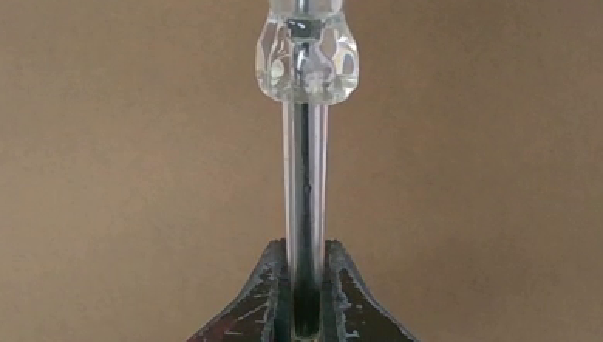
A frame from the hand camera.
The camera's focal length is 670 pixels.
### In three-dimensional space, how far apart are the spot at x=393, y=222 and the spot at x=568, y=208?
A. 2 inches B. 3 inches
B

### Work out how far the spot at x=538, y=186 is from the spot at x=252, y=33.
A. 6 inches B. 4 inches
A

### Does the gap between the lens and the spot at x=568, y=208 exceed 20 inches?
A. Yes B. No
B

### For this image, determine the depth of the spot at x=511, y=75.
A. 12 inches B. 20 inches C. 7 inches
A

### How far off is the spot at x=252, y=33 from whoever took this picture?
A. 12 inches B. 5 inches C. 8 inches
A

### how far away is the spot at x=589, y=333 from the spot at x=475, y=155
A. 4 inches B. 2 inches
A

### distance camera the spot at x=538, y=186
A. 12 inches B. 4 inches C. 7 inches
A

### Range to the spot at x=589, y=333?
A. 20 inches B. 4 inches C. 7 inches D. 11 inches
D

